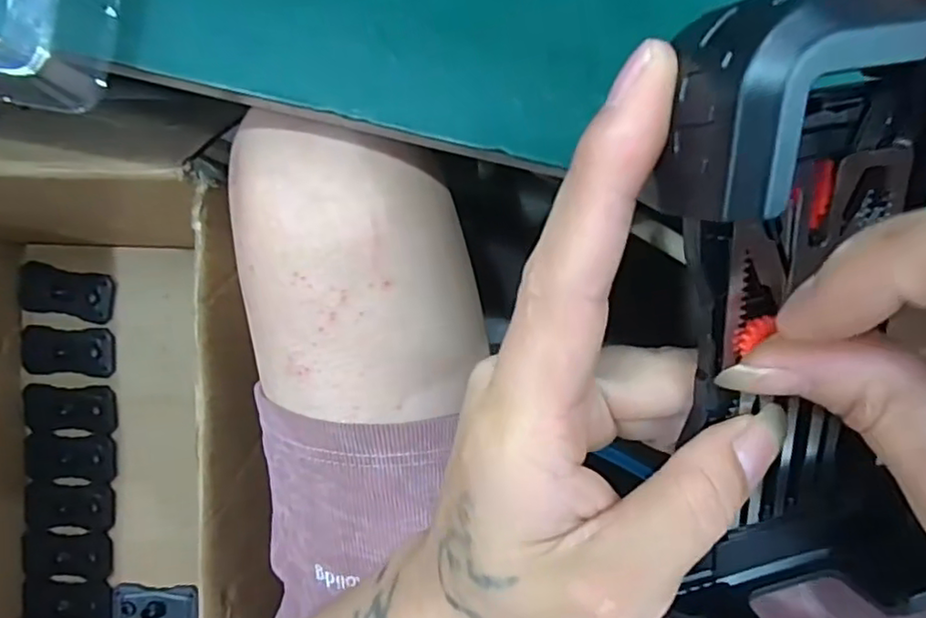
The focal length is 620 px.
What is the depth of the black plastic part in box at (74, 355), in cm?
76.0
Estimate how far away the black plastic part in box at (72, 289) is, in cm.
75.1
